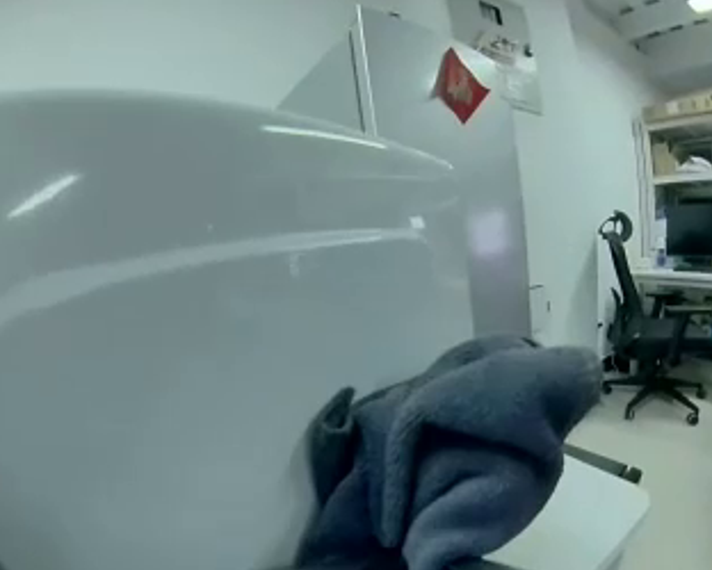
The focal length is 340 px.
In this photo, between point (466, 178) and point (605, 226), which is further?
point (605, 226)

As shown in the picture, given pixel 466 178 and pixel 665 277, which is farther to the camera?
pixel 665 277

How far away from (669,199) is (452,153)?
274.3 cm

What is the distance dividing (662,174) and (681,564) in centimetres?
267.1

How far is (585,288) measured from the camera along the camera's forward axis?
157.8 centimetres

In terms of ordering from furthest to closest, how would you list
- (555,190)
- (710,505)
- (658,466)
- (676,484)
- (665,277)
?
(665,277), (555,190), (658,466), (676,484), (710,505)

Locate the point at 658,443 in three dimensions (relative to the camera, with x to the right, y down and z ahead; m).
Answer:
(1.404, 0.667, 1.092)

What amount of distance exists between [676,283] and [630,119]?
139.1 centimetres

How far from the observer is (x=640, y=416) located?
135.6 cm

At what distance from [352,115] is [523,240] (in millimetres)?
581

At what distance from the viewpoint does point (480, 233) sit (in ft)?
2.775

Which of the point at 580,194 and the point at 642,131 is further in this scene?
the point at 642,131

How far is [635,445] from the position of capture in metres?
1.143

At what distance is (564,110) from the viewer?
151.2cm

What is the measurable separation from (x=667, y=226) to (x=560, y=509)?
2.627 m

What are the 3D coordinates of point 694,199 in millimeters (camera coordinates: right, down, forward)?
(2769, -964, 2157)

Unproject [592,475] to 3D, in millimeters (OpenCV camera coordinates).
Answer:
(208, 161, 225)

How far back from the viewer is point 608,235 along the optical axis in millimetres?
1530

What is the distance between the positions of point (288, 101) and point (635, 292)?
66.67 inches

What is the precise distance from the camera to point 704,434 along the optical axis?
3.370ft

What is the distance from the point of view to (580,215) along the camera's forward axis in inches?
61.31

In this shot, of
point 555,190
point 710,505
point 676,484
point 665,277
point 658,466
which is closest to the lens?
point 710,505

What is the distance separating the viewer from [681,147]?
195.1 cm
